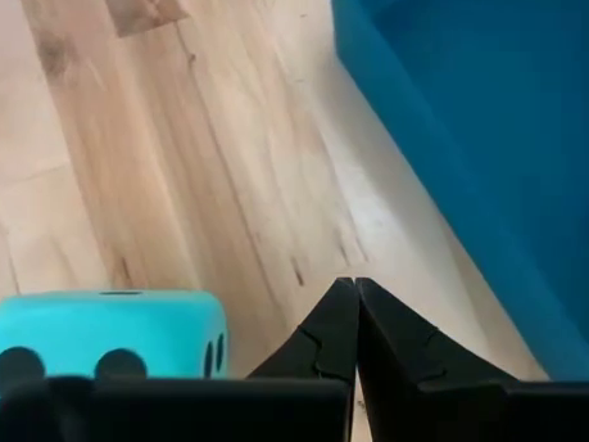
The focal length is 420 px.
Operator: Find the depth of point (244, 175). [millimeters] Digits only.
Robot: 227
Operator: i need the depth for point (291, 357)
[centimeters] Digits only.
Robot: 6.3
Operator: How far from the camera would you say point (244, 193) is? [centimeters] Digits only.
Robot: 22.5
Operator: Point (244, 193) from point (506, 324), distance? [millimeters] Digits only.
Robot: 157
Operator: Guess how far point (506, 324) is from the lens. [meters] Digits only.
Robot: 0.216
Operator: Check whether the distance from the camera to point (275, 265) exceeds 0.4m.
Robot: No
